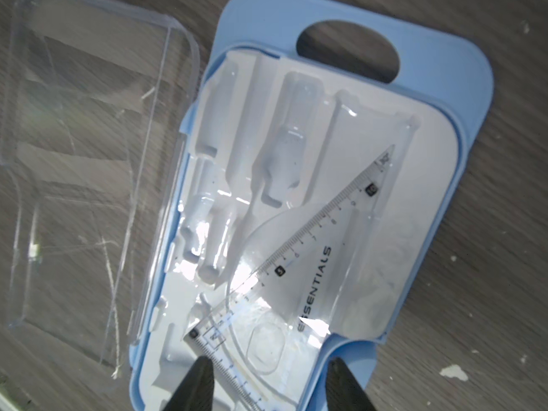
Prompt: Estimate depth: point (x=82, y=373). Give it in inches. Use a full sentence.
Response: Point (x=82, y=373) has a depth from the camera of 7.0in.

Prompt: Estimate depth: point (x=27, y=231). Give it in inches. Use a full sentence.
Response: Point (x=27, y=231) has a depth from the camera of 6.7in.

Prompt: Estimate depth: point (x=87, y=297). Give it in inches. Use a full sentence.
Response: Point (x=87, y=297) has a depth from the camera of 6.5in.

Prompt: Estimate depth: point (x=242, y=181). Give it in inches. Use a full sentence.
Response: Point (x=242, y=181) has a depth from the camera of 4.5in.

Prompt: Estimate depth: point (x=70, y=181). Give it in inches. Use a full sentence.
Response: Point (x=70, y=181) has a depth from the camera of 6.2in.

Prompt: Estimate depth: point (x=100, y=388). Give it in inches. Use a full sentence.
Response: Point (x=100, y=388) has a depth from the camera of 6.9in.

